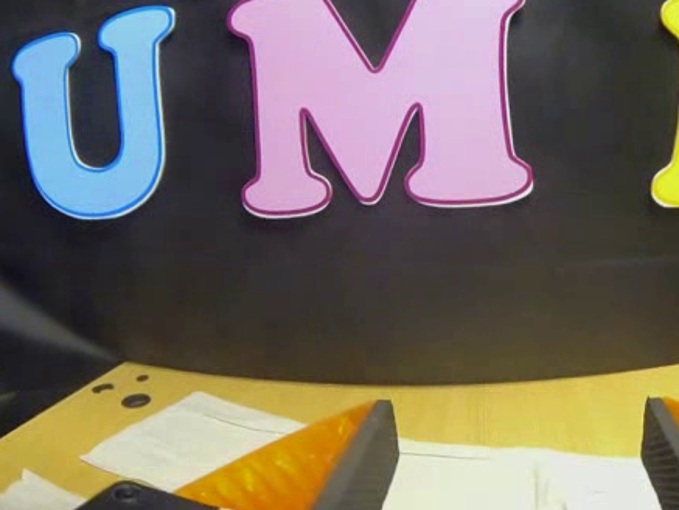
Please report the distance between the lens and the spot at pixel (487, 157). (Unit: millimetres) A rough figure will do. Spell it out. Five hundred thirty millimetres
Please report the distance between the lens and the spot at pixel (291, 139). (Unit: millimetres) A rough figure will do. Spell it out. Five hundred seventy millimetres
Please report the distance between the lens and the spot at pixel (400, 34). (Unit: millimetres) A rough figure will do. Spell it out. Four hundred ninety-five millimetres
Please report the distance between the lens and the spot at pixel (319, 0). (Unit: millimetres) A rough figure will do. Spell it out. Four hundred ninety-eight millimetres
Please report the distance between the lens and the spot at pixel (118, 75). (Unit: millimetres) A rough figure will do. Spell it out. Five hundred eighty-six millimetres
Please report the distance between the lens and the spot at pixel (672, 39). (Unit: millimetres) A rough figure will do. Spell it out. Four hundred twenty-eight millimetres
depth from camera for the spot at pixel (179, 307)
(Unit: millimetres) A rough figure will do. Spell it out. Seven hundred thirty millimetres
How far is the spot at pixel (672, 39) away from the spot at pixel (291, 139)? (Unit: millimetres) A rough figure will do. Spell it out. Four hundred seventy-five millimetres
